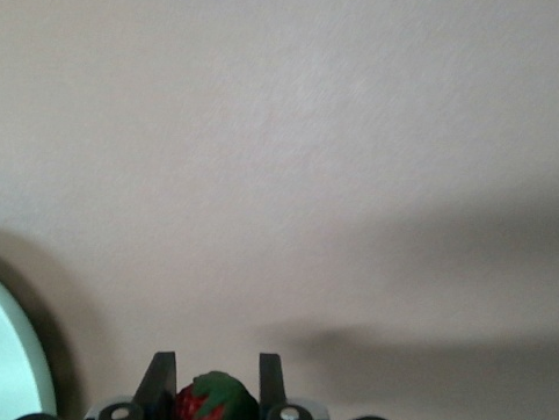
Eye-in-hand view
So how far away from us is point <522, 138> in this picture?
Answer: About 6.8 in.
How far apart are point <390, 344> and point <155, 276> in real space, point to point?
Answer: Estimated: 4.8 in.
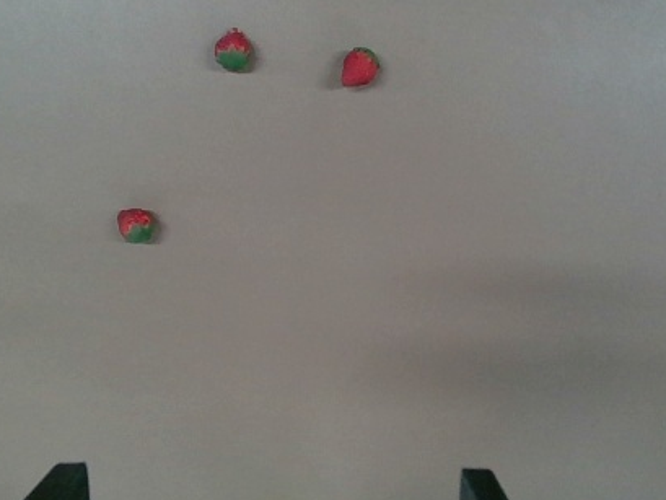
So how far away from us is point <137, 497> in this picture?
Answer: About 27.1 in.
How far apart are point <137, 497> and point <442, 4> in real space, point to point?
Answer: Estimated: 23.6 in.
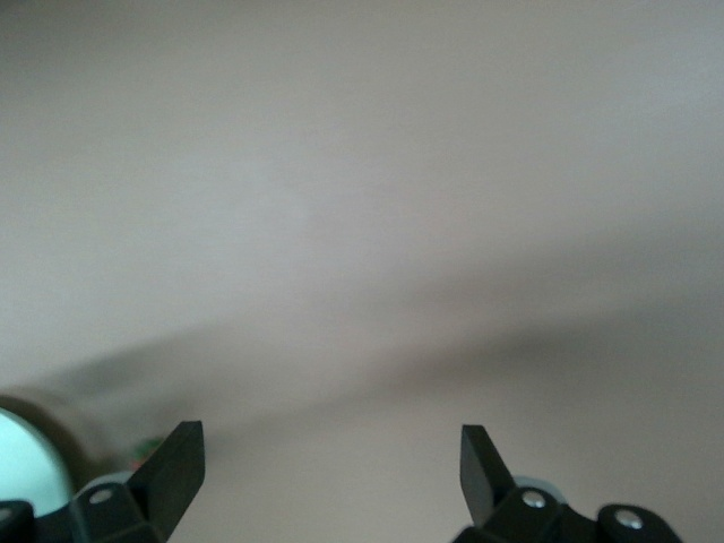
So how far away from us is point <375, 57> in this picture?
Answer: About 13.8 in.
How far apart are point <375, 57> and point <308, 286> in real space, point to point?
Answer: Estimated: 7.7 in.
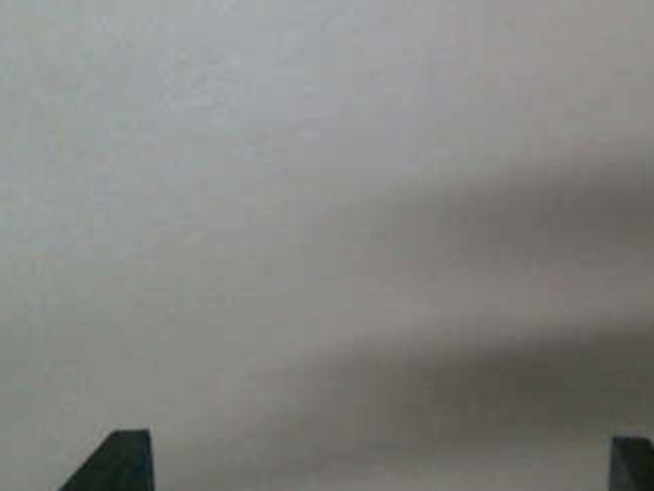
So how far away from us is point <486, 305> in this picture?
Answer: About 10.5 in.
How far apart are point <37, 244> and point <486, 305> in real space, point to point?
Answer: Estimated: 6.2 in.
